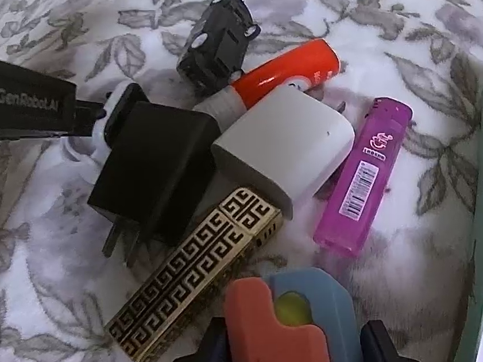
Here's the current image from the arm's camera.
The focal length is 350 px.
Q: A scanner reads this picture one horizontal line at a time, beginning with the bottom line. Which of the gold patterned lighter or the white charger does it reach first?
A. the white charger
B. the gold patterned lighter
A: B
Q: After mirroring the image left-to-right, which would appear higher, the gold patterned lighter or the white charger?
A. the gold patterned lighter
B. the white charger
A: B
